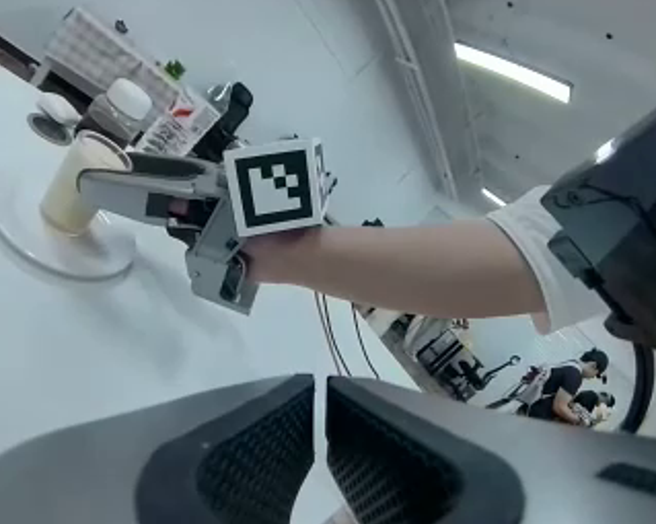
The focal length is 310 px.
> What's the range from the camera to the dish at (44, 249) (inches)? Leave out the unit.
7.6
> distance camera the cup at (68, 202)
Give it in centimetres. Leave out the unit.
21.4
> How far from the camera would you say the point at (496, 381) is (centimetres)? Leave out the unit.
454.9
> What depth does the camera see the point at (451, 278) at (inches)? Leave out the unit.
9.8
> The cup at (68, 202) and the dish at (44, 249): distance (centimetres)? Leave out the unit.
4.6
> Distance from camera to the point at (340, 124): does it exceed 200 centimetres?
Yes
